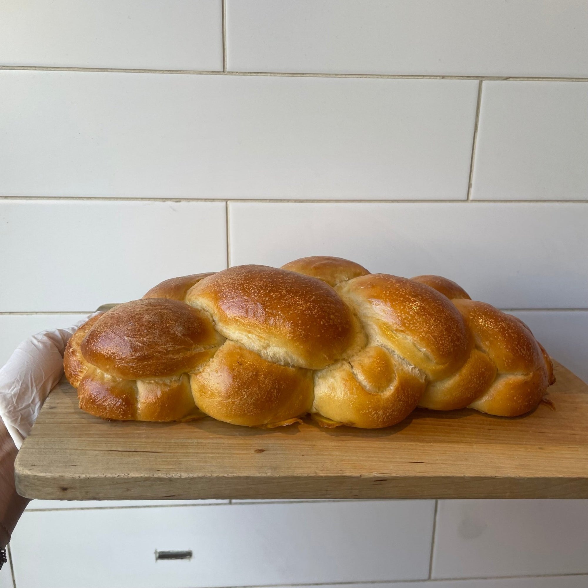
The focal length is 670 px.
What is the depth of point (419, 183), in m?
0.642
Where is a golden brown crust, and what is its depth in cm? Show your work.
Pixel: (311, 334)
Opposite edges: (67, 352), (540, 348)
Size in pixels = sqrt((540 - 67)^2 + (352 - 348)^2) = 473 px
Real size: about 35.0 cm
Distance from the camera = focal length * real size / size in pixels = 670 * 35.0 / 473 = 49.6 cm
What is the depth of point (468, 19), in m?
0.607
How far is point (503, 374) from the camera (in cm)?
52.0
